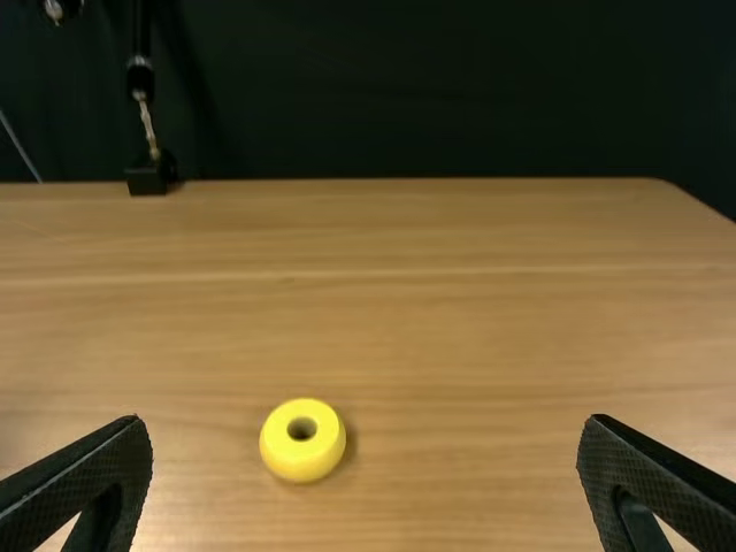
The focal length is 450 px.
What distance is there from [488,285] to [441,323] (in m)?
0.074

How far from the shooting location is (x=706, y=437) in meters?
0.273

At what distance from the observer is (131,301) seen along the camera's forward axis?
1.259 feet

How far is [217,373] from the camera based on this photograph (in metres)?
0.315

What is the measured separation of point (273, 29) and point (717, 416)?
0.637m

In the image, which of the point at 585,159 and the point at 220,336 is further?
the point at 585,159

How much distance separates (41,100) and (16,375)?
20.34 inches

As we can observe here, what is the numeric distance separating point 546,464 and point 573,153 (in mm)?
547

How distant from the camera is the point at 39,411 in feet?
0.941

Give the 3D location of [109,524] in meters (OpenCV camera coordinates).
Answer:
(-0.047, 0.046, 0.082)

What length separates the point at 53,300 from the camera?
38.5cm

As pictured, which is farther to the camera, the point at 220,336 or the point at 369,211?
the point at 369,211

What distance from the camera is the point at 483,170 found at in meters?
0.688

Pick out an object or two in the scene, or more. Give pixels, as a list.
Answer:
- yellow ring (301,439)

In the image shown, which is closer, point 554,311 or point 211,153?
point 554,311

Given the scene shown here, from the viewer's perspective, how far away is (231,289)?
15.71 inches

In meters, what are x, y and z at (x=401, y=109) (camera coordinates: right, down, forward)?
(0.060, -0.245, 0.648)

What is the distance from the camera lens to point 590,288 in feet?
1.324
